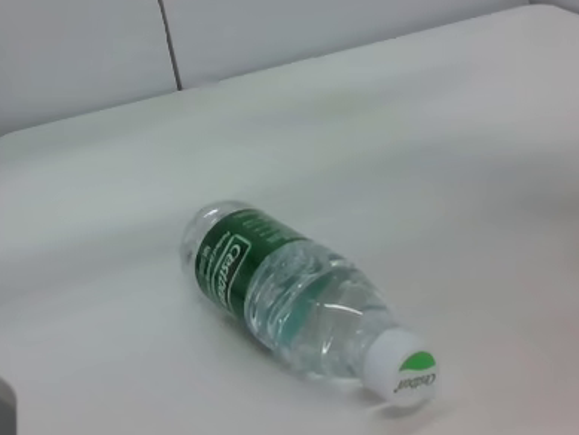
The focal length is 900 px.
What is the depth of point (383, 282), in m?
0.536
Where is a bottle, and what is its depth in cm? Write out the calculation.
Pixel: (304, 304)
Edge pixels: (272, 353), (349, 262)
Apparent span = sqrt((349 - 272)^2 + (353 - 262)^2) = 119 px
Real span: about 6.1 cm
Distance from the camera = focal length * real span / apparent span = 900 * 6.1 / 119 = 46.1 cm
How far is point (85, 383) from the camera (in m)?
0.497
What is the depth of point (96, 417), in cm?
46.8
